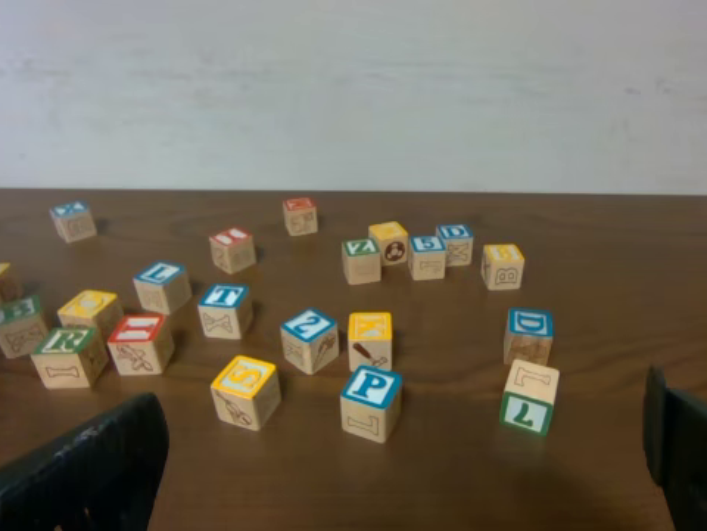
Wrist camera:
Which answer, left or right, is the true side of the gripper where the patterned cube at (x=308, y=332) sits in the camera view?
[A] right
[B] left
[B] left
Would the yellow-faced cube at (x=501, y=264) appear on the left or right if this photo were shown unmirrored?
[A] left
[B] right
[B] right
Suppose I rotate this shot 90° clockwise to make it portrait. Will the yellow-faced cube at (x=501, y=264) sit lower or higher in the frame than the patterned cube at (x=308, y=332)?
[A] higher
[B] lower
[B] lower
